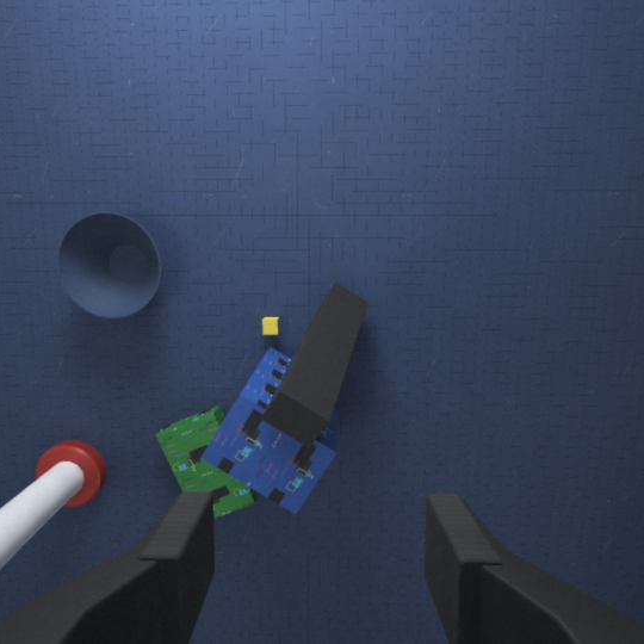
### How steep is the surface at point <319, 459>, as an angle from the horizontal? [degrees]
0

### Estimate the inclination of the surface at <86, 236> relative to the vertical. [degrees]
34

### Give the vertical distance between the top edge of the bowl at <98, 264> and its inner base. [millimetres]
53

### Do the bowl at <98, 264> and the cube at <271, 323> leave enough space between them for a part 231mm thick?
Nope

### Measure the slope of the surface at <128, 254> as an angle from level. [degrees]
0

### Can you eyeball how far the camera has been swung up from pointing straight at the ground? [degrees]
9

